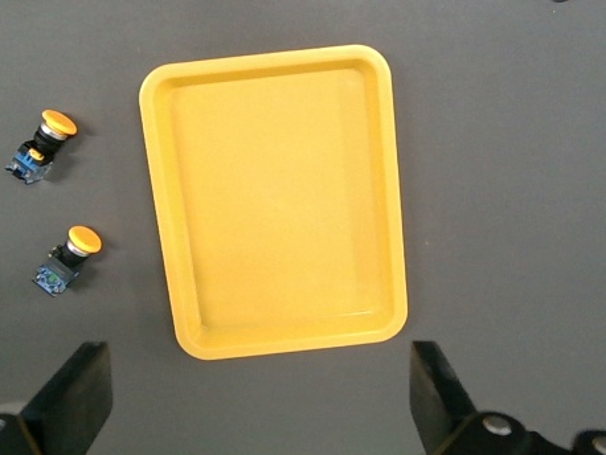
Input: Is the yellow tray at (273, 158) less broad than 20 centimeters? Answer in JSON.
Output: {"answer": false}
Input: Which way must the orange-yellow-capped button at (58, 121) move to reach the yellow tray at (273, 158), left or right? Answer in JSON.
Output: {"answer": "right"}
